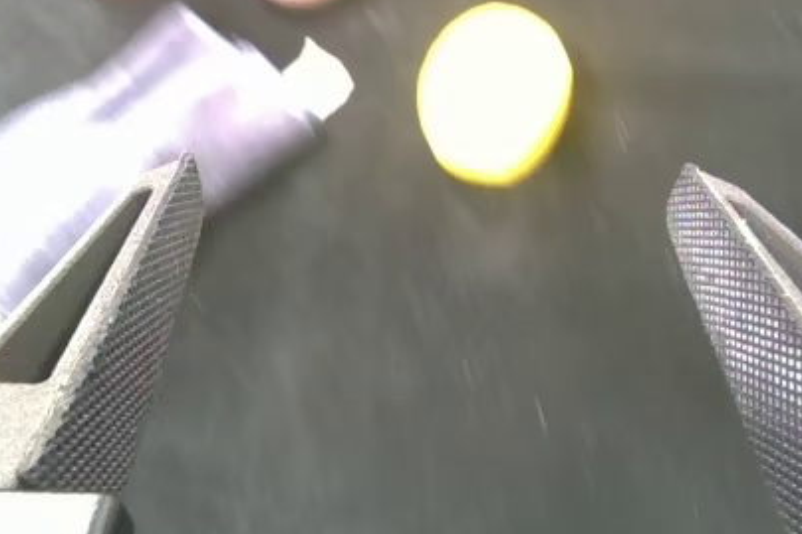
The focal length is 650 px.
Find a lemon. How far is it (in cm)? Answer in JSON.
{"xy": [495, 96], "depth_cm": 28.0}
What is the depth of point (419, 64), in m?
0.34
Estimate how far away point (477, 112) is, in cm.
27.9
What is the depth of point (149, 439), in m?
0.28
